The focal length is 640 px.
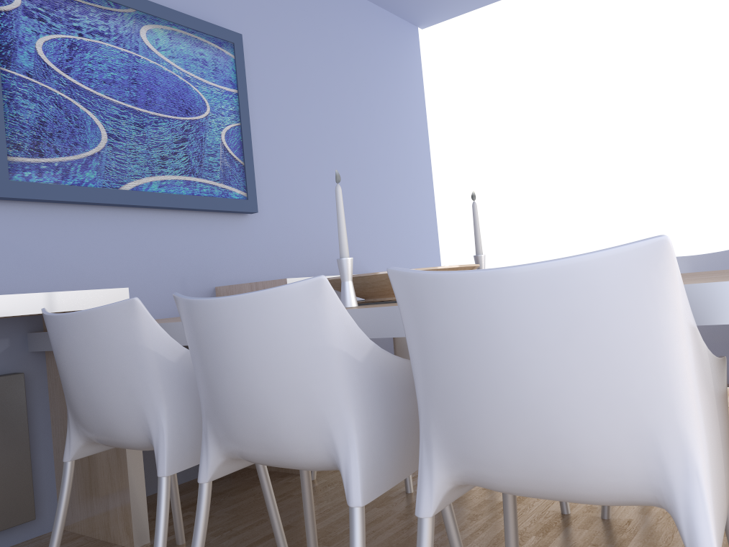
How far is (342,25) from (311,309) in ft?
10.8

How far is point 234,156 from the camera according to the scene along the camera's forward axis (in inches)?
122

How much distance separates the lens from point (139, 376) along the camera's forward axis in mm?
1521

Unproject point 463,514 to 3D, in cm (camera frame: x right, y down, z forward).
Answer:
(32, 79, 208)

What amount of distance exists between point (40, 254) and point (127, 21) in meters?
1.05

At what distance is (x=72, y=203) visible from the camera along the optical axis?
95.9 inches

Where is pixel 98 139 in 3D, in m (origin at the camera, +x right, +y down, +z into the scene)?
(-1.05, -0.53, 2.51)

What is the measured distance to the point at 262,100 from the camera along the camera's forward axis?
3379mm

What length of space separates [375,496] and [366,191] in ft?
9.93

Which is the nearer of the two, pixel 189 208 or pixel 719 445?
pixel 719 445

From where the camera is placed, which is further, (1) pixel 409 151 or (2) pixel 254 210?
(1) pixel 409 151

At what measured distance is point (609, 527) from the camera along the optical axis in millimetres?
1869

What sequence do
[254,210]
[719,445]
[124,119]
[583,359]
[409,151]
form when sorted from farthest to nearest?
[409,151] → [254,210] → [124,119] → [719,445] → [583,359]

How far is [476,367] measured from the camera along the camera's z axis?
95 centimetres

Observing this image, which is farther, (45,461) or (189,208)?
(189,208)

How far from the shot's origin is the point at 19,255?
2293 mm

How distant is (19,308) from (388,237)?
2.69m

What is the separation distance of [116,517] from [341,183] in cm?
233

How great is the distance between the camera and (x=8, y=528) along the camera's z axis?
218 cm

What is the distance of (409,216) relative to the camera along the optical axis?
14.6 feet

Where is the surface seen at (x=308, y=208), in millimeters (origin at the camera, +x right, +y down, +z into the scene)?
(-317, -367, 3600)

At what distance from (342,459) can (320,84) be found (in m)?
3.00

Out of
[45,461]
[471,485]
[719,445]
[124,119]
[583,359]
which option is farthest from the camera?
[124,119]
